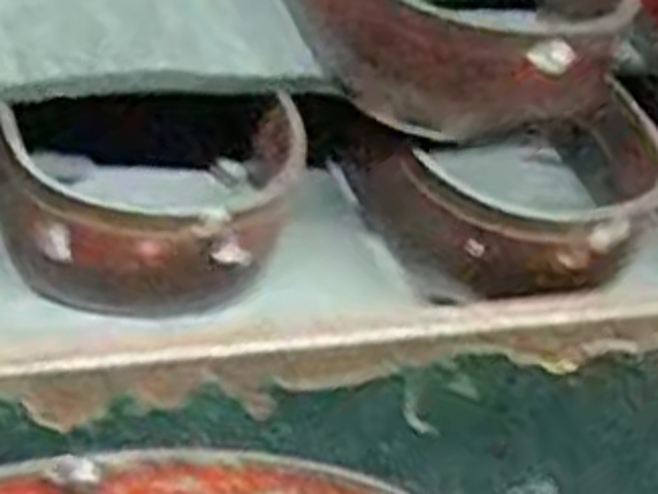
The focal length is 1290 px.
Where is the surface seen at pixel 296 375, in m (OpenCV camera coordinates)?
(-0.009, 0.034, 0.346)

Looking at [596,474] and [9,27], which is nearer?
[9,27]

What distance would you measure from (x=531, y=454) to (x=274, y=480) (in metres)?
0.085

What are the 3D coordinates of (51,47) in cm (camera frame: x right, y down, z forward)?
(-7.8, -5.6, 35.6)

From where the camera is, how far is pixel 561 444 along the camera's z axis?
41.1cm

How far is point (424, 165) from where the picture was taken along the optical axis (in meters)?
0.377

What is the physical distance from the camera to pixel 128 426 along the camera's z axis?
338 mm

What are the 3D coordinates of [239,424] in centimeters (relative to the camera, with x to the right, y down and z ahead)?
(-2.4, 4.8, 35.2)

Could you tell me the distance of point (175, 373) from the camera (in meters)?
0.333

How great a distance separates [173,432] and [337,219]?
105mm

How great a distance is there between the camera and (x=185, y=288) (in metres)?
0.353

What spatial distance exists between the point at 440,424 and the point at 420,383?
22mm

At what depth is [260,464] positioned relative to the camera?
0.367 metres

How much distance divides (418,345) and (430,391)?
0.072ft

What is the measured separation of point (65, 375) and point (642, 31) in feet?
0.722

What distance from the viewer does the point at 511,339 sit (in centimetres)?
36.6

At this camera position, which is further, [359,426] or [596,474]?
[596,474]

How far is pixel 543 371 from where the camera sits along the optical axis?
0.377 m

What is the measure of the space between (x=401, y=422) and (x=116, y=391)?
0.294 feet

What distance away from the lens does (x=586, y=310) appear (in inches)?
14.78
